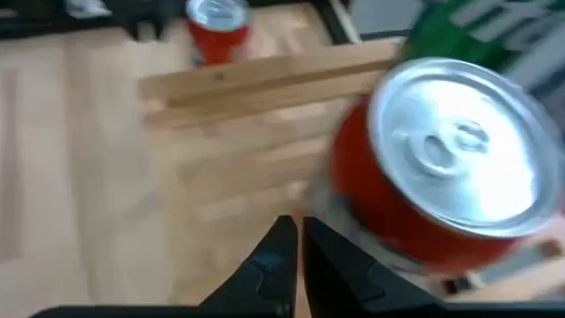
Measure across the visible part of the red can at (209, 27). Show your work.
Actual size ≈ 5.7 cm
Edges: (188, 29), (248, 24)
Apparent size = √((248 - 188)² + (29 - 24)²) = 60 px
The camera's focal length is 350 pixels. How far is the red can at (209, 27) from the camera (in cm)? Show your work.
Depth = focal length × actual size / apparent size = 350 × 5.7 / 60 = 33.2 cm
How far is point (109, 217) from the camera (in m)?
0.361
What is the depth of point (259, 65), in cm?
24.9
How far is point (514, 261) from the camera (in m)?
0.215
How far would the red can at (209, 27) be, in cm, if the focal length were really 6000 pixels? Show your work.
Depth = focal length × actual size / apparent size = 6000 × 5.7 / 60 = 570.0 cm
